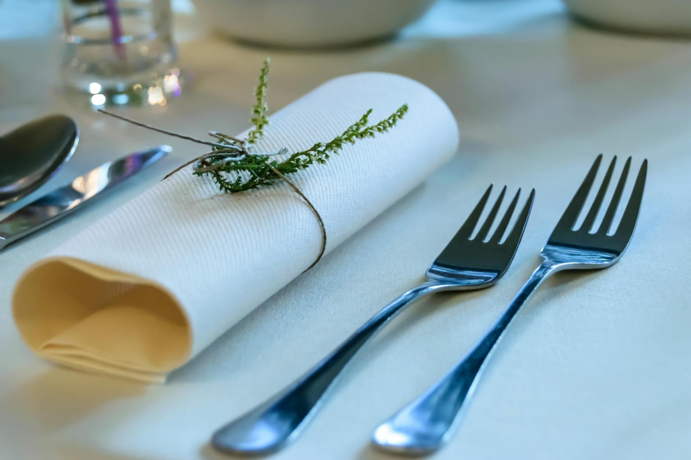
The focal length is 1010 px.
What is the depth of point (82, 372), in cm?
33.2
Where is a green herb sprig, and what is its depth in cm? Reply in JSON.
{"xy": [274, 168], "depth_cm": 36.8}
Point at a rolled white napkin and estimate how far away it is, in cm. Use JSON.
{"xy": [227, 239], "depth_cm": 34.4}
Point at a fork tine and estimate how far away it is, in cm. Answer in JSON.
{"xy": [632, 206], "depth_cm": 40.6}
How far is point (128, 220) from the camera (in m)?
0.346
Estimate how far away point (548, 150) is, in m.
0.498
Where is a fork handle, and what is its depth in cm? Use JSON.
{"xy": [305, 390], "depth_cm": 31.1}
